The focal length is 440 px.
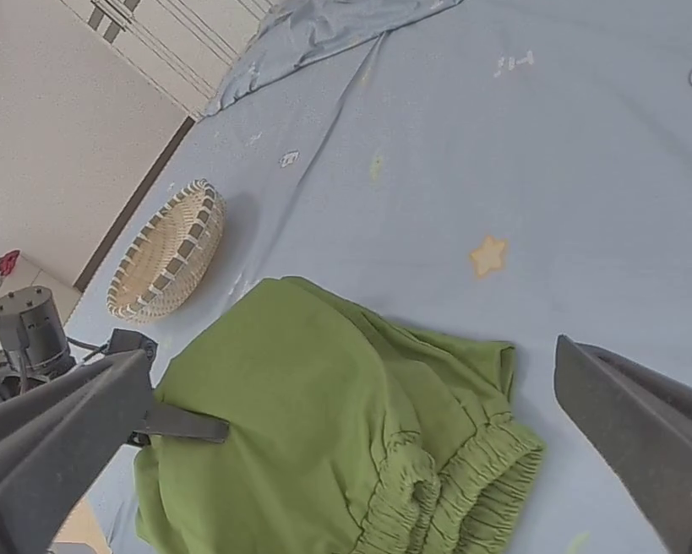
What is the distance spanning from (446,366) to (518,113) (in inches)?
9.98

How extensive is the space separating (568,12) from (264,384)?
48.8cm

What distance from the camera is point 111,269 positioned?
1.123m

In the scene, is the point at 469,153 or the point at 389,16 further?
the point at 389,16

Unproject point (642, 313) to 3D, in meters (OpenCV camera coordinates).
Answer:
(0.179, 0.032, 0.245)

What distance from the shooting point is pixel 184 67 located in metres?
2.025

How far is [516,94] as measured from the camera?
405mm

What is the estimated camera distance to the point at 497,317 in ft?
1.050

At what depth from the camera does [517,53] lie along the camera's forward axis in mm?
431

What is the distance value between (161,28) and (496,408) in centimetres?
219.0

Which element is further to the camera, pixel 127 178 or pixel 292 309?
pixel 127 178

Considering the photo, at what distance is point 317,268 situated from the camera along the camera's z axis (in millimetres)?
498

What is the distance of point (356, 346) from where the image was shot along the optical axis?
31.4 centimetres

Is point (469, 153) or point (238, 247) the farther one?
point (238, 247)

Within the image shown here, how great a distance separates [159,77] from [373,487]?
2536 mm

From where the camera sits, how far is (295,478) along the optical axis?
29.8 centimetres

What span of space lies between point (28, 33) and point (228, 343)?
395.9 centimetres

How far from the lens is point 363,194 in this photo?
0.508 metres

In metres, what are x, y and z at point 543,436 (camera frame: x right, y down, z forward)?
(0.117, 0.101, 0.259)

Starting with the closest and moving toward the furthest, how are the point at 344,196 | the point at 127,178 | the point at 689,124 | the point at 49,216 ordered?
the point at 689,124
the point at 344,196
the point at 49,216
the point at 127,178

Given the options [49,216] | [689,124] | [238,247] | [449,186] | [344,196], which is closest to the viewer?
[689,124]

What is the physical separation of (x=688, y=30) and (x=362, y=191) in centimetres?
38.0

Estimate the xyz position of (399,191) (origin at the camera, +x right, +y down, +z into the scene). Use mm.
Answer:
(58, -90, 467)
